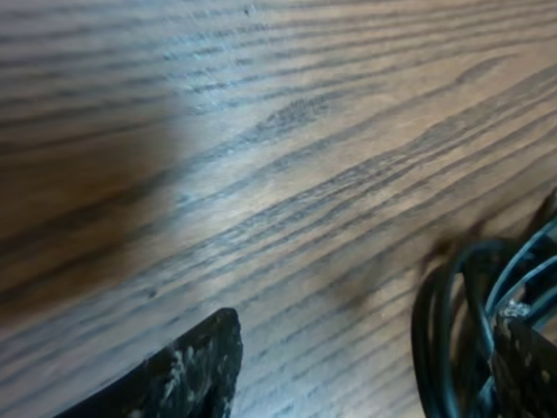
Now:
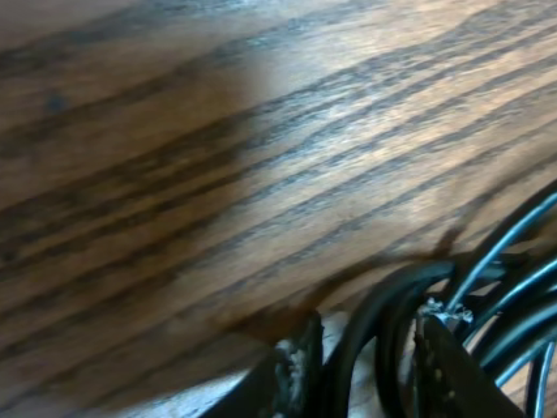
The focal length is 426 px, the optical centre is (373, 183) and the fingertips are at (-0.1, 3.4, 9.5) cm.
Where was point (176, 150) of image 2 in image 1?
[250, 224]
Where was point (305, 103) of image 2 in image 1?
[328, 190]
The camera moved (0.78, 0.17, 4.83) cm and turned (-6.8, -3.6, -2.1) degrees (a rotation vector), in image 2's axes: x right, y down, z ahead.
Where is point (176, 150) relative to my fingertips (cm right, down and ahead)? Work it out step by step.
Match in image 1: (250, 224)
Lens distortion: small
With the camera's turn undone = (250, 224) rotated by (6.8, 3.6, 2.1) degrees = (278, 169)
Shift in x = 278 - 176 = 102 px
Pixels from centre = 278 - 373 = -95 px
Depth = (focal length * move right - pixels from centre * move ahead) / shift = (426 * 0.78 - (-95) * 4.83) / 102 = (332.28 - (-458.85)) / 102 = 791.13 / 102 = 7.8 cm
Right of the camera = (x - centre x) * depth / focal length = (176 - 373) * 7.8 / 426 = -3.6 cm
Down from the camera = (y - centre y) * depth / focal length = (150 - 183) * 7.8 / 426 = -0.6 cm
Offset = (right, down, depth) - fingertips = (-3.6, -0.6, 7.8) - (-0.1, 3.4, 9.5) = (-3.5, -4.0, -1.7) cm
Between the fingers? no
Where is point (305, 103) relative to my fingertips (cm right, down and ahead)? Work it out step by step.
Match in image 1: (328, 190)
Lens distortion: small
With the camera's turn undone = (328, 190) rotated by (6.8, 3.6, 2.1) degrees = (355, 138)
Shift in x = 355 - 305 = 50 px
Pixels from centre = 355 - 373 = -18 px
Depth = (focal length * move right - pixels from centre * move ahead) / shift = (426 * 0.78 - (-18) * 4.83) / 50 = (332.28 - (-86.94)) / 50 = 419.22 / 50 = 8.4 cm
Right of the camera = (x - centre x) * depth / focal length = (305 - 373) * 8.4 / 426 = -1.3 cm
Down from the camera = (y - centre y) * depth / focal length = (103 - 183) * 8.4 / 426 = -1.6 cm
Offset = (right, down, depth) - fingertips = (-1.3, -1.6, 8.4) - (-0.1, 3.4, 9.5) = (-1.2, -5.0, -1.1) cm
Between the fingers? no
